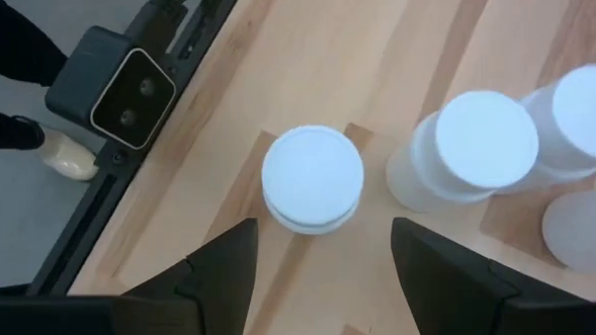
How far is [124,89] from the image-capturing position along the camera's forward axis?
0.152 meters

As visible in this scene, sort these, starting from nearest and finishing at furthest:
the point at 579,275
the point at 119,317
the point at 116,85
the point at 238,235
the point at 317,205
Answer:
the point at 119,317 → the point at 238,235 → the point at 317,205 → the point at 116,85 → the point at 579,275

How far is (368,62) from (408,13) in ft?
0.136

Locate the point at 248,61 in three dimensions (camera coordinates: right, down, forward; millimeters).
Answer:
(-30, -65, 202)

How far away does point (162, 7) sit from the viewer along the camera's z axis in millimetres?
168

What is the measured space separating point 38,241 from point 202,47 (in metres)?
0.920

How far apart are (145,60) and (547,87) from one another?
0.561 feet

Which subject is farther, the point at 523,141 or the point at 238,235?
the point at 523,141

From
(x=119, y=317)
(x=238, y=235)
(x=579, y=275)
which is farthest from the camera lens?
(x=579, y=275)

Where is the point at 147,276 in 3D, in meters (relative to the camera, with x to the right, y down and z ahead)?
(-0.082, 0.060, 0.176)

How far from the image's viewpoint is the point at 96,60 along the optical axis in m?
0.143

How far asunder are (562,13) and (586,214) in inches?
5.08

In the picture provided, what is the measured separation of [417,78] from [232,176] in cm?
12.3

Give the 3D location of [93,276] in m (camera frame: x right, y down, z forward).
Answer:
(-0.113, 0.060, 0.177)

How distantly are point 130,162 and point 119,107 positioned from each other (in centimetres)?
4.5

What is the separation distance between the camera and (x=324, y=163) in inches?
4.52

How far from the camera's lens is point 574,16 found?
199 mm

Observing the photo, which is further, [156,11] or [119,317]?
[156,11]

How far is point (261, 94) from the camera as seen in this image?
19.6cm

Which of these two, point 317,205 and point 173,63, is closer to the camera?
point 317,205

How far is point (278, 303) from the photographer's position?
171 mm

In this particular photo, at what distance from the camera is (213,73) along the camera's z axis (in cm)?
20.1

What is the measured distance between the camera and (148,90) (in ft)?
0.542
